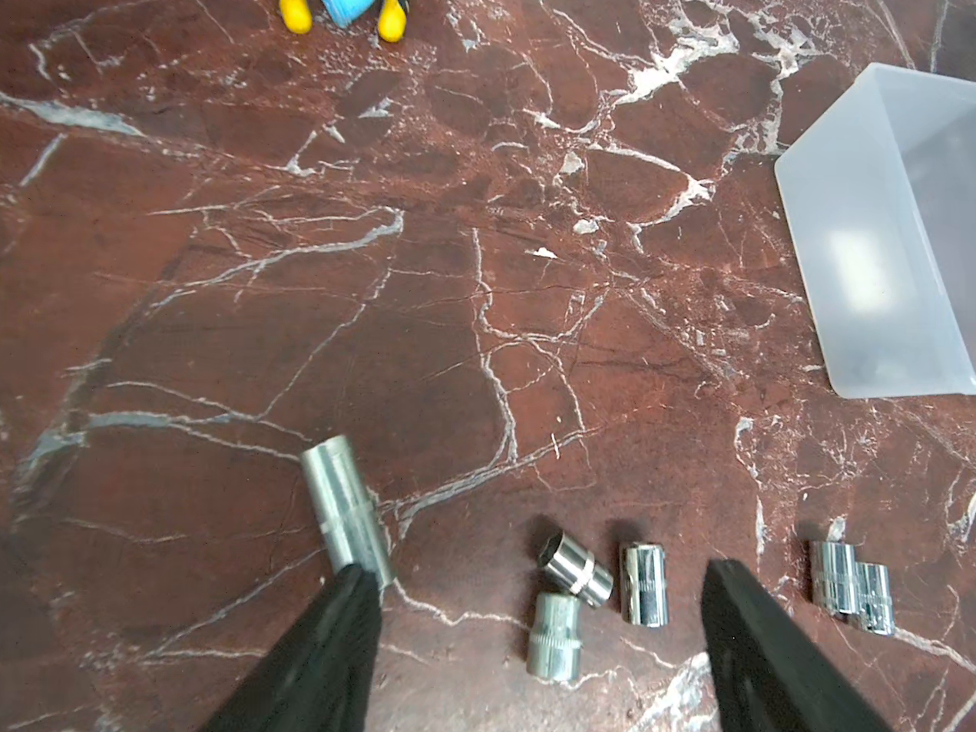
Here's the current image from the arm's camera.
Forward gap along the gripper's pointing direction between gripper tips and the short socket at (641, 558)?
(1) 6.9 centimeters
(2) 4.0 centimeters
(1)
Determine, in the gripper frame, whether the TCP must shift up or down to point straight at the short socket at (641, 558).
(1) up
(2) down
(2)
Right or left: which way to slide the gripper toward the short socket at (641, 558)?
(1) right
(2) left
(1)
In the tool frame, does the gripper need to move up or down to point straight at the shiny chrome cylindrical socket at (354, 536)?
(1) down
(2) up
(1)
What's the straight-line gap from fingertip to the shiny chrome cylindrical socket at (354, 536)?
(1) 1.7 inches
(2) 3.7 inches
(2)
